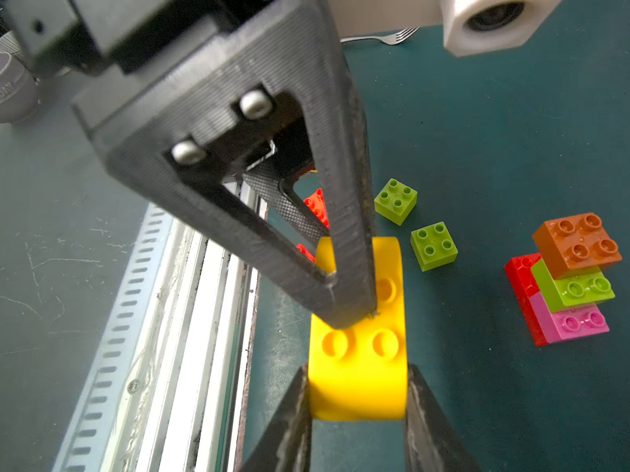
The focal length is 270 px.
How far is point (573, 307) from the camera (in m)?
0.183
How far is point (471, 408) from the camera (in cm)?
19.9
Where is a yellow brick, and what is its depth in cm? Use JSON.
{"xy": [359, 356], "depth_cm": 8.6}
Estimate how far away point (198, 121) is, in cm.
6.1
